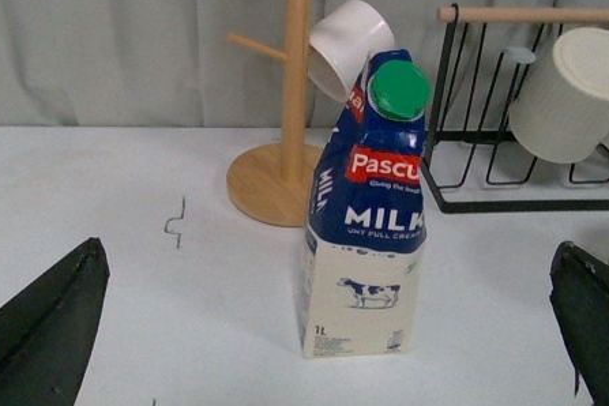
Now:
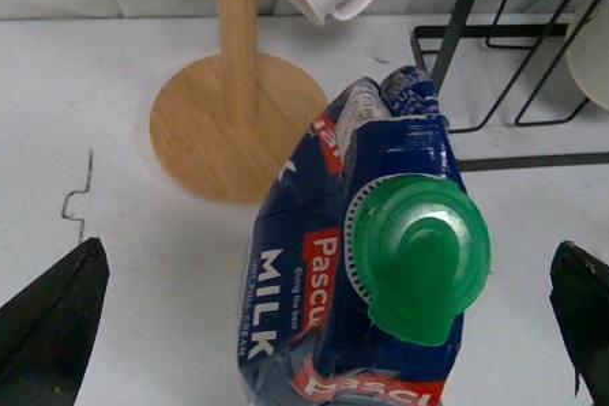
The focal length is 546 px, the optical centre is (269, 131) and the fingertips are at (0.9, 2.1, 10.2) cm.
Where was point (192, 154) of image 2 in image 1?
[258, 194]
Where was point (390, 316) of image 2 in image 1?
[389, 104]
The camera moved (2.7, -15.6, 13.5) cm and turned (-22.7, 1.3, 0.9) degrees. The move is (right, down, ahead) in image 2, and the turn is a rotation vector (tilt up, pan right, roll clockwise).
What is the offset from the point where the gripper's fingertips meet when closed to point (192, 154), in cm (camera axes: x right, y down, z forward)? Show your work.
Same point in image 1: (258, 194)
Lens distortion: small
With the camera's turn undone = (258, 194) rotated by (22.7, -1.3, -0.9) degrees = (244, -27)
Parallax in y = -27 - 154 = -181 px
Pixels from centre = -27 - 131 = -158 px
Depth = (focal length · move down - pixels from centre · move ahead) / parallax = (546 · (-15.6) - (-158) · 13.5) / (-181) = (-8517.6 - (-2133)) / (-181) = -6384.6 / (-181) = 35.3 cm
Right of the camera = (x - centre x) · depth / focal length = (192 - 269) · 35.3 / 546 = -5.0 cm
Down from the camera = (y - centre y) · depth / focal length = (154 - 131) · 35.3 / 546 = 1.5 cm
From the fingertips = (right, down, depth) - fingertips = (-5.0, 1.5, 35.3) - (0.9, 2.1, 10.2) = (-5.9, -0.6, 25.1) cm
Between the fingers? no
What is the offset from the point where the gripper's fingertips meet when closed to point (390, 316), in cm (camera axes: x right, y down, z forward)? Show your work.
Same point in image 1: (389, 104)
Lens distortion: small
With the camera's turn undone = (389, 104) rotated by (22.7, -1.3, -0.9) degrees = (386, -131)
Parallax in y = -131 - 316 = -447 px
Pixels from centre = -131 - 131 = -262 px
Depth = (focal length · move down - pixels from centre · move ahead) / parallax = (546 · (-15.6) - (-262) · 13.5) / (-447) = (-8517.6 - (-3537)) / (-447) = -4980.6 / (-447) = 11.1 cm
Right of the camera = (x - centre x) · depth / focal length = (390 - 269) · 11.1 / 546 = 2.5 cm
Down from the camera = (y - centre y) · depth / focal length = (316 - 131) · 11.1 / 546 = 3.8 cm
From the fingertips = (right, down, depth) - fingertips = (2.5, 3.8, 11.1) - (0.9, 2.1, 10.2) = (1.6, 1.7, 0.9) cm
Between the fingers? no
